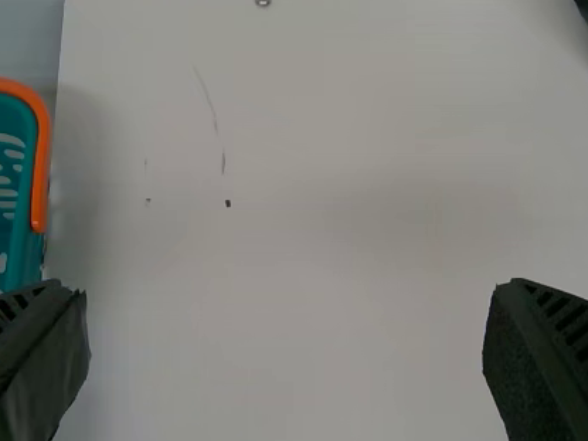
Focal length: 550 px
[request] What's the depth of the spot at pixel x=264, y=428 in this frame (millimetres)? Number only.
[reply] 351
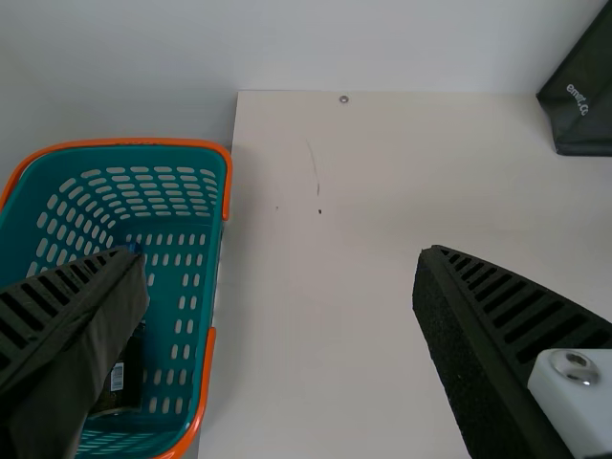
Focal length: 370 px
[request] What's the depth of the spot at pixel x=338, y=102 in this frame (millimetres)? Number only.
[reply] 592
